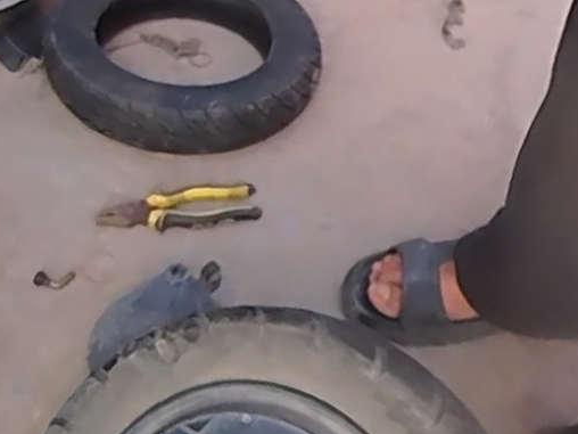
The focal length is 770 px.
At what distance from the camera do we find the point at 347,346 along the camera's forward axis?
1.877 feet

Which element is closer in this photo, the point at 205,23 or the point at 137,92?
the point at 137,92

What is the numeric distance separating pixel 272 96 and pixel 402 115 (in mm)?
229

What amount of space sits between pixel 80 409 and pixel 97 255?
0.968 ft

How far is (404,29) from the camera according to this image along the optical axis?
125.5 cm

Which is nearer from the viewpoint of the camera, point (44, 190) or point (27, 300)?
point (27, 300)

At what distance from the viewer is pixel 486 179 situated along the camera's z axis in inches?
41.35

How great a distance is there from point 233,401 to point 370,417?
10.7 centimetres

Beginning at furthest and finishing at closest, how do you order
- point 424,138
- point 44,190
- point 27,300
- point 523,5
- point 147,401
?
1. point 523,5
2. point 424,138
3. point 44,190
4. point 27,300
5. point 147,401

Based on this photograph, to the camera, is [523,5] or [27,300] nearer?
[27,300]

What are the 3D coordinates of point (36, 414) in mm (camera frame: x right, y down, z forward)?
(-238, 185, 724)

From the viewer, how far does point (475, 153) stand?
108.0cm

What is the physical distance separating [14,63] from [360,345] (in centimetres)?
73.3

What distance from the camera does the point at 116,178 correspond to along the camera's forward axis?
0.952m

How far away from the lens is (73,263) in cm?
86.7

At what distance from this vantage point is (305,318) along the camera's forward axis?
596 millimetres

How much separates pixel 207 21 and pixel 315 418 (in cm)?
73.2

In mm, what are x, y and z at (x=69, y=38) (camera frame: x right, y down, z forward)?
(-300, -245, 1016)

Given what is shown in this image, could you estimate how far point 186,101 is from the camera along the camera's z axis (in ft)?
3.122

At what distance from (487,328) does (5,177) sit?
1.950 feet

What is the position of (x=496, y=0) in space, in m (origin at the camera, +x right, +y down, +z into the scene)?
(0.336, -0.355, 1.287)

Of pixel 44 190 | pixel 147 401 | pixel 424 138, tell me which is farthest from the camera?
pixel 424 138

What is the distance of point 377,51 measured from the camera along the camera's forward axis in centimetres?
122.6
